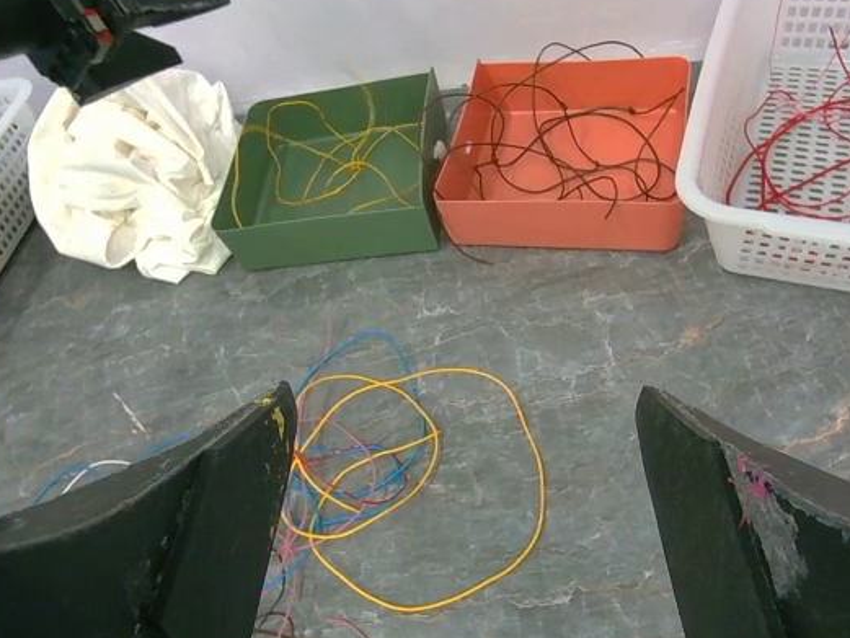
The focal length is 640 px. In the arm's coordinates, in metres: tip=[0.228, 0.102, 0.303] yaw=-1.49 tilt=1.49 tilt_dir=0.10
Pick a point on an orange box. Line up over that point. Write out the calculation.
Orange box: pixel (482, 208)
Spot straight below the gripper: (569, 627)
Gap right in the picture ≈ -0.037 m
Gap up in the picture ≈ 0.301 m
Picture right, in the arm's axes = (cos(yaw), sin(yaw)) = (cos(-1.49), sin(-1.49)) = (0.081, -0.997)
Picture up, in the arm's axes = (-sin(yaw), cos(yaw)) = (0.997, 0.081)
Move = gap right × picture right + gap up × picture up = -0.037 × (0.081, -0.997) + 0.301 × (0.997, 0.081) = (0.297, 0.061) m
Target = tip + move = (0.228, 0.102) + (0.297, 0.061) = (0.525, 0.163) m
Length of the move = √(0.297² + 0.061²) = 0.303 m
Lined up before moving (within 0.02 m)? 0.303 ≥ 0.02, so no
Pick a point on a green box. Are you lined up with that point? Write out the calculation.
Green box: pixel (289, 225)
Spot straight below the gripper: (569, 627)
Gap right in the picture ≈ -0.204 m
Gap up in the picture ≈ 0.311 m
Picture right, in the arm's axes = (cos(yaw), sin(yaw)) = (cos(-1.49), sin(-1.49)) = (0.081, -0.997)
Picture up, in the arm's axes = (-sin(yaw), cos(yaw)) = (0.997, 0.081)
Move = gap right × picture right + gap up × picture up = -0.204 × (0.081, -0.997) + 0.311 × (0.997, 0.081) = (0.294, 0.229) m
Target = tip + move = (0.228, 0.102) + (0.294, 0.229) = (0.522, 0.331) m
Length of the move = √(0.294² + 0.229²) = 0.373 m
Lined up (within 0.02 m)? 0.373 ≥ 0.02, so no
